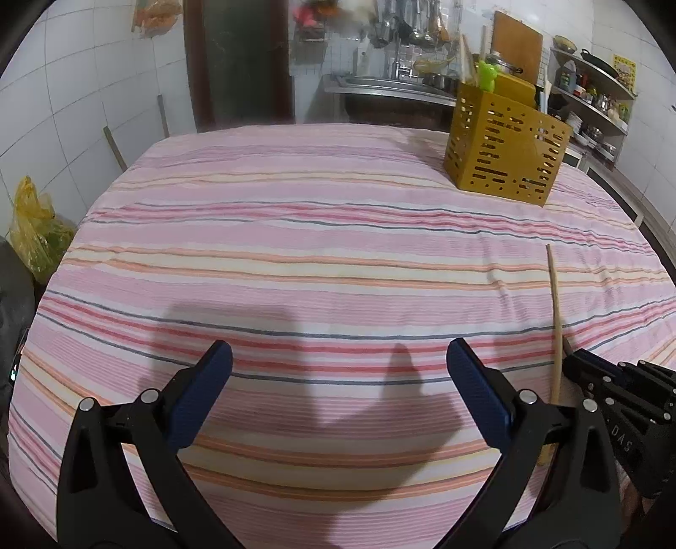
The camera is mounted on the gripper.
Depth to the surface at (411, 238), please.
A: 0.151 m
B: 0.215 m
B
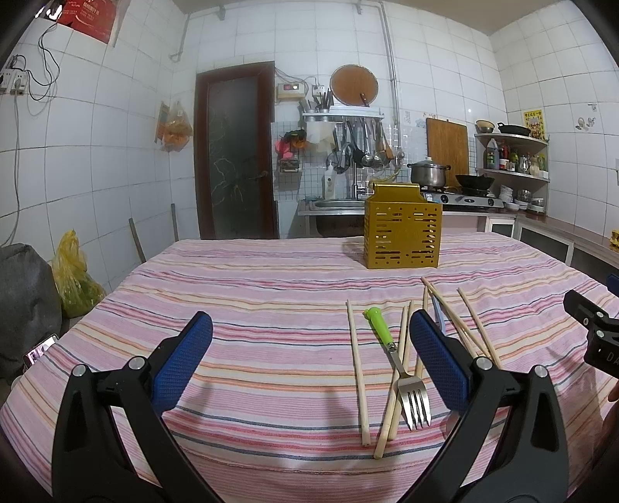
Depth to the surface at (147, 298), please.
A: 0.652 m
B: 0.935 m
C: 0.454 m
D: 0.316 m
D
